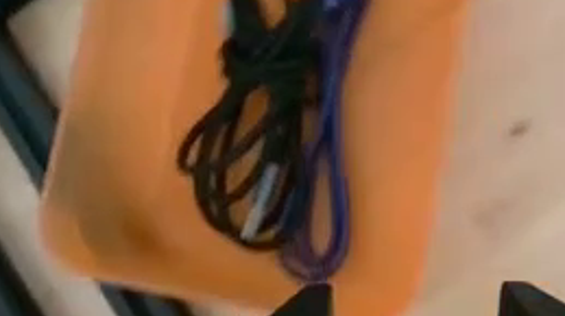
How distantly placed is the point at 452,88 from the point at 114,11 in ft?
0.43

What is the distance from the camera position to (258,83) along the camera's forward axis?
27.6 cm

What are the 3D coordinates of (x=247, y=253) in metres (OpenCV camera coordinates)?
(-0.013, 0.039, 0.287)

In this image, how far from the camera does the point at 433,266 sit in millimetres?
269

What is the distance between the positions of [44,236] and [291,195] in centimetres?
9.1

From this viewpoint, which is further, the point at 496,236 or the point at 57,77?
the point at 57,77

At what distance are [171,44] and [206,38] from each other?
15mm

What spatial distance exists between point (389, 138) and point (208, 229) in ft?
0.27

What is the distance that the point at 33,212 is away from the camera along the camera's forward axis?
0.32 metres

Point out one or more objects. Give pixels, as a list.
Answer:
- straight-bundled blue-purple cable (326, 118)
- coiled black cable (247, 77)

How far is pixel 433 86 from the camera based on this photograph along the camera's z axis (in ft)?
0.92

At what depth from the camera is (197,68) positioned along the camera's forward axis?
12.01 inches

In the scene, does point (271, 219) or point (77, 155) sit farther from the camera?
point (271, 219)

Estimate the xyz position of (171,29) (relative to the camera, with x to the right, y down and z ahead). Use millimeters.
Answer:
(-45, -53, 301)

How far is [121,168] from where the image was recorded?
11.26 inches

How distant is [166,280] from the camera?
250 mm

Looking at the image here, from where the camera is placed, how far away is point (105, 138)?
27.0 cm

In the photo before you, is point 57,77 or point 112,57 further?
point 57,77
